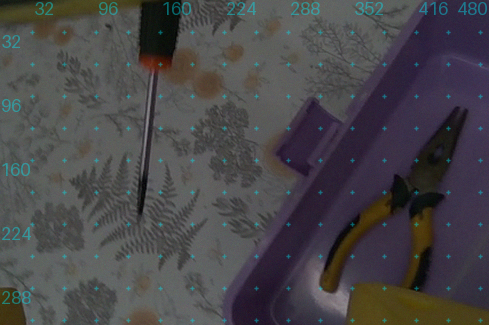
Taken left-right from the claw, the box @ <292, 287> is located 8.3 cm to the right.
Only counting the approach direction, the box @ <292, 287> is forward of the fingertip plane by 18.1 cm.
